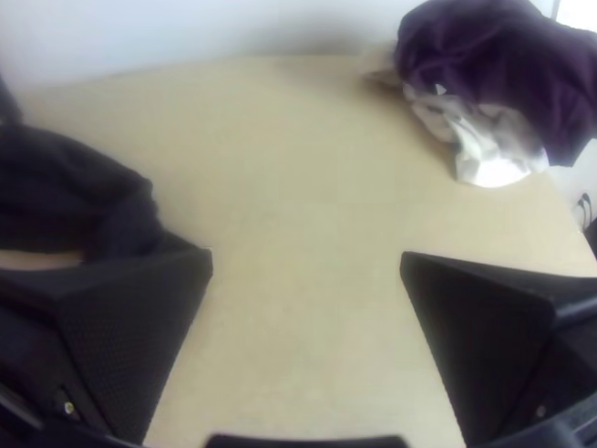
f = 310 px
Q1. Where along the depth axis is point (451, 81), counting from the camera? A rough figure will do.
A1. 0.25 meters

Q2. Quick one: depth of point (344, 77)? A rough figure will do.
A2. 0.41 meters

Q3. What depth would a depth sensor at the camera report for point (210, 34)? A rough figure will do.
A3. 0.54 meters

